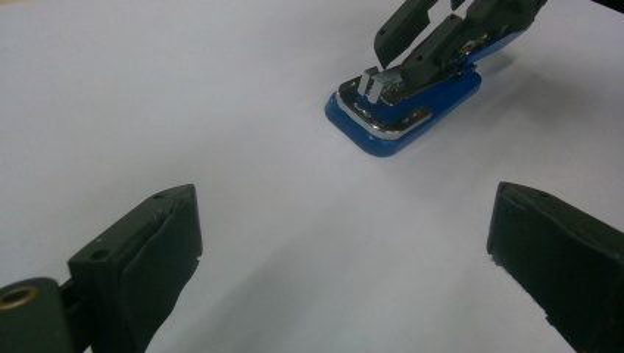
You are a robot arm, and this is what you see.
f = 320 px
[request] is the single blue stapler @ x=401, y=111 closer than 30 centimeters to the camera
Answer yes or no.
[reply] Yes
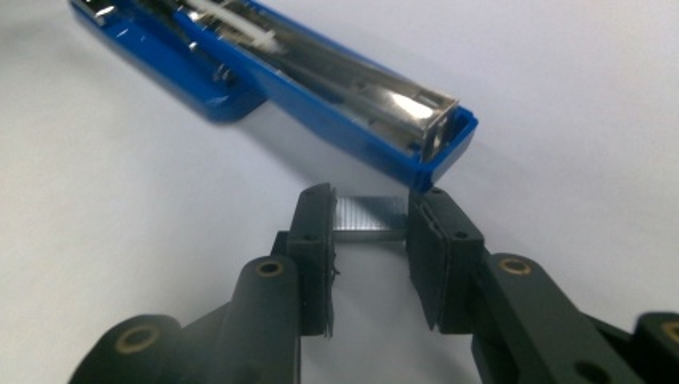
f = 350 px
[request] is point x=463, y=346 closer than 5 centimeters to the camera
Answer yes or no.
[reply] No
